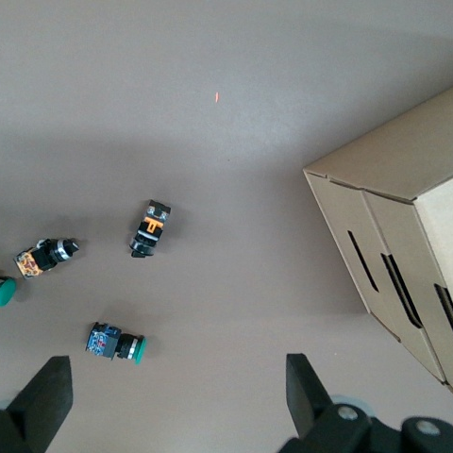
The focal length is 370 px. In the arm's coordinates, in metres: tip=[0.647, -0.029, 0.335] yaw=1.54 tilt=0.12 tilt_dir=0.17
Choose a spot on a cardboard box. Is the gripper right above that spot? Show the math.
Cardboard box: pixel (410, 195)
Going straight down, the gripper lands at: (186, 214)
Error right in the image ~ 0.157 m
Error up in the image ~ 0.059 m
Image right, in the arm's axes = (cos(yaw), sin(yaw)) = (cos(1.54), sin(1.54)) = (0.031, 1.000)
Image up, in the arm's axes = (-sin(yaw), cos(yaw)) = (-1.000, 0.031)
Move = error right * image right + error up * image up = 0.157 * (0.031, 1.000) + 0.059 * (-1.000, 0.031) = (-0.054, 0.159) m
Target = tip + move = (0.647, -0.029) + (-0.054, 0.159) = (0.593, 0.130) m
Length of the move = sqrt((-0.054)**2 + 0.159**2) = 0.168 m
Lined up (within 0.02 m)? 0.168 >= 0.02, so no
